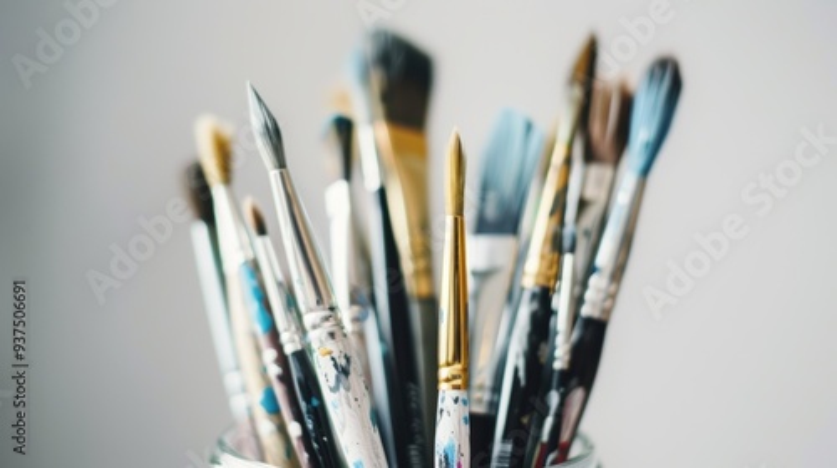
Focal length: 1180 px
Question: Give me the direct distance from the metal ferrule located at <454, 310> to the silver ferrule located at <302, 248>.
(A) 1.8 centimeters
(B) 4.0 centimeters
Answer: (B)

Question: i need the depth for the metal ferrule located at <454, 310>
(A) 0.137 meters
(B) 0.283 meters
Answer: (B)

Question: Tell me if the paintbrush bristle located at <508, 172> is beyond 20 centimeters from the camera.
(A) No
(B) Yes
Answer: (B)

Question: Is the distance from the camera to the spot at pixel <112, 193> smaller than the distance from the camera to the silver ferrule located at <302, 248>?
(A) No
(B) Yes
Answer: (A)

